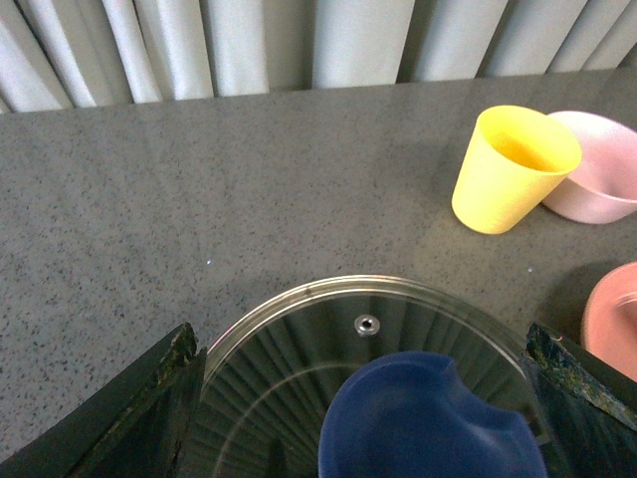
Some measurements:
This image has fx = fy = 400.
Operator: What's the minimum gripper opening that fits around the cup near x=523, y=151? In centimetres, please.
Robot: roughly 7.2 centimetres
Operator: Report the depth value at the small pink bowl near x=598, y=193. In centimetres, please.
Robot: roughly 32.0 centimetres
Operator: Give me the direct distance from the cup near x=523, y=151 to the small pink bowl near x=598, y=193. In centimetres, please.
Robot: roughly 7.0 centimetres
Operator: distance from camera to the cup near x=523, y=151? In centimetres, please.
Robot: roughly 32.2 centimetres
